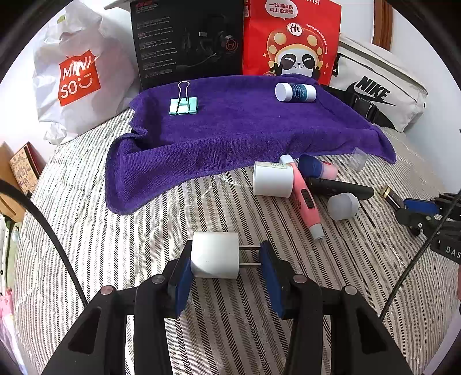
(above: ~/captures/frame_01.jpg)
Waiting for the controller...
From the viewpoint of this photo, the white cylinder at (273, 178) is 13.5 cm away.
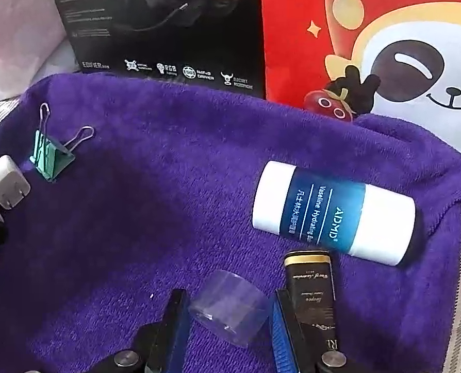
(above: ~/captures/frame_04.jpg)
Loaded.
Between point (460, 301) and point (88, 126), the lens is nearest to point (460, 301).
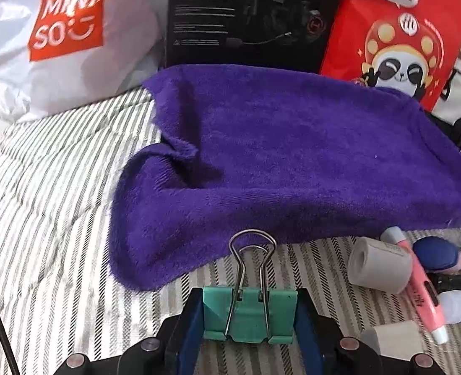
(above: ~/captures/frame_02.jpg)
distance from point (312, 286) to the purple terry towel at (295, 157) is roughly 11.1 cm
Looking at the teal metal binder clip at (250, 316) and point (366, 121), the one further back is point (366, 121).
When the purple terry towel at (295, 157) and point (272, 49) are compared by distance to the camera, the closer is the purple terry towel at (295, 157).
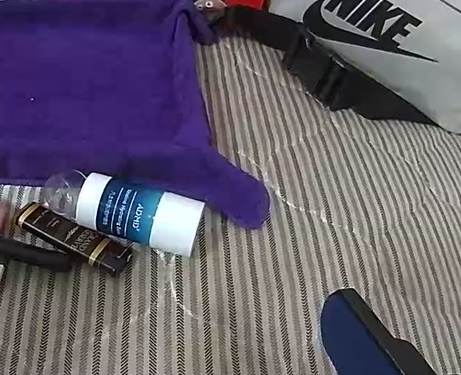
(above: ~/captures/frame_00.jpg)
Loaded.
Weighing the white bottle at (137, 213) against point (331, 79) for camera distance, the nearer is the white bottle at (137, 213).
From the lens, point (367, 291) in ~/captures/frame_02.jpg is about 12.8 cm away.
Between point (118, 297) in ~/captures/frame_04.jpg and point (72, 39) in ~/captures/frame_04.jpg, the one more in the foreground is point (118, 297) in ~/captures/frame_04.jpg.
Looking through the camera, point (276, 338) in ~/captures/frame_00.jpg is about 25.5 cm away.
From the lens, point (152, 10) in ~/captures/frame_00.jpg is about 39.4 cm away.
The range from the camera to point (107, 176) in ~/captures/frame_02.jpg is 18.2 cm.
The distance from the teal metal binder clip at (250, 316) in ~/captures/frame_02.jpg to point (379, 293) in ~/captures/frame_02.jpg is 8.8 cm.
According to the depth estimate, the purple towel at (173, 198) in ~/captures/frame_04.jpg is 18.4 cm from the camera.
